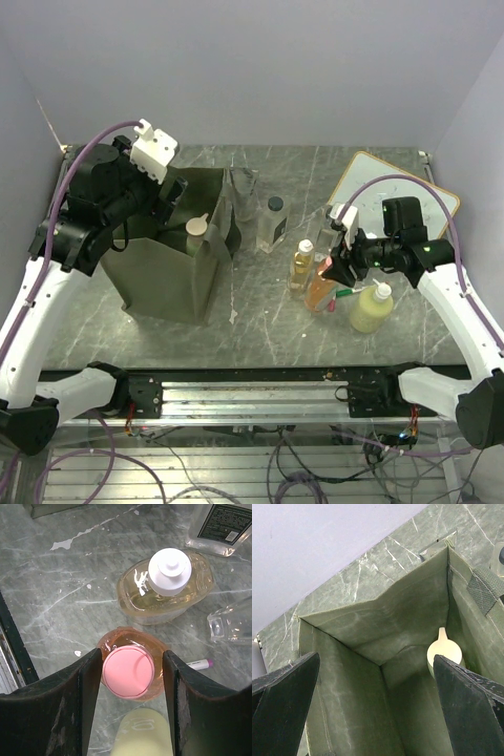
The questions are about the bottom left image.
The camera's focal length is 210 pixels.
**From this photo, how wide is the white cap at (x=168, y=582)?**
2.9 centimetres.

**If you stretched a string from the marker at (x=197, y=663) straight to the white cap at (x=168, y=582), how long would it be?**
19.7 centimetres.

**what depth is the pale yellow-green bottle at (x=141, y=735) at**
22.0 centimetres.

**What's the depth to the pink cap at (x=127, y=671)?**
11.6 centimetres.

